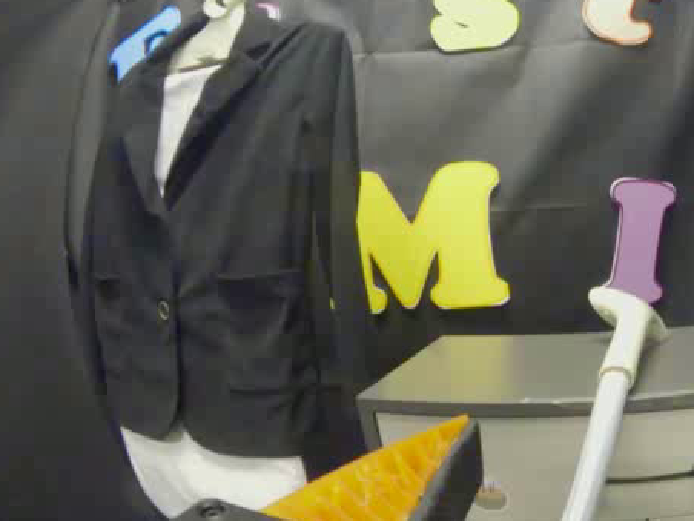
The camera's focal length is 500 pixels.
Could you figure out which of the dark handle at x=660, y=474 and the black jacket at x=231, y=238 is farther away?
black jacket
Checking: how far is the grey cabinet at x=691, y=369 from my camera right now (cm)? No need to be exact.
38
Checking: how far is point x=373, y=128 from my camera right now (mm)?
1008
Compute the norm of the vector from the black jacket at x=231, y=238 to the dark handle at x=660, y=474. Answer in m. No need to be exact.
0.56
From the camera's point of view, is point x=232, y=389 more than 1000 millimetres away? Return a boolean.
false
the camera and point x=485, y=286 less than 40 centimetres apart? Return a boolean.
false
